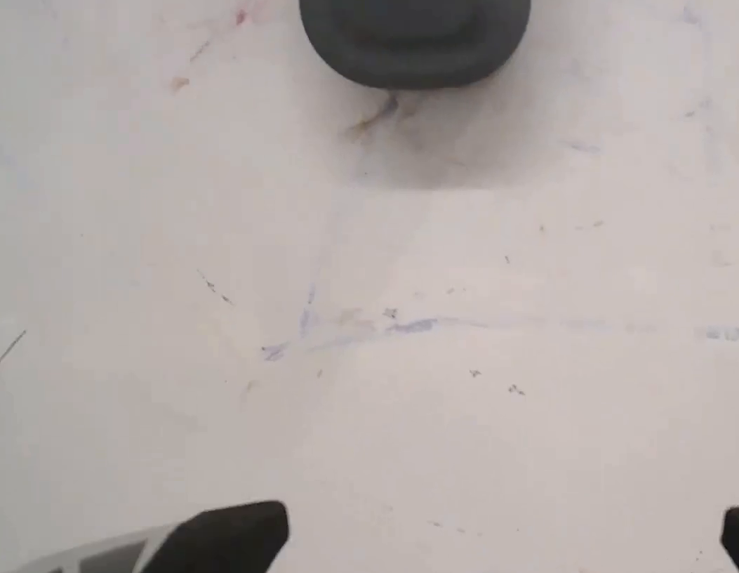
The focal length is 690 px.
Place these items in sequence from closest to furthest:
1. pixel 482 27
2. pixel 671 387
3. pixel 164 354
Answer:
pixel 482 27
pixel 671 387
pixel 164 354

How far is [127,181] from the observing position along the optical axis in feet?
0.728

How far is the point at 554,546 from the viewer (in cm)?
22.6

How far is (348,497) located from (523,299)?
9.3 centimetres

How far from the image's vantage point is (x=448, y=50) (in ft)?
0.568

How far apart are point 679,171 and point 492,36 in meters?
0.068

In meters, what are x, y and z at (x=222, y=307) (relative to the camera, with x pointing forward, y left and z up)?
(0.227, 0.048, -0.006)

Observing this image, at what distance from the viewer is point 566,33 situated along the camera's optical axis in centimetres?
18.5

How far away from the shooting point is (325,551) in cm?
24.4

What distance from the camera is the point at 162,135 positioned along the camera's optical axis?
216mm

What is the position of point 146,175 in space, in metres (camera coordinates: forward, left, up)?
(0.220, 0.069, 0.034)

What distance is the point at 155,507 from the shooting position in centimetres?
25.2

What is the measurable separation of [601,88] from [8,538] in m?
0.272

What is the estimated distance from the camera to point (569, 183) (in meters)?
0.195

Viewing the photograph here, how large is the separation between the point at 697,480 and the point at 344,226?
143 mm

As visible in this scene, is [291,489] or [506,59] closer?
[506,59]

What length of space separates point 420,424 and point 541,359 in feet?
0.151

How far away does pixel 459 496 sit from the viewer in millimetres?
228

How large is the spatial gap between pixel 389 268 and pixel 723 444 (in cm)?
12.4

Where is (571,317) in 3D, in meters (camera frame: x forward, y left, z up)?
(0.205, -0.061, -0.009)

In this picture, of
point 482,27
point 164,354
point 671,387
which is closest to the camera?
point 482,27

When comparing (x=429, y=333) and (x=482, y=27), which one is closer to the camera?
(x=482, y=27)
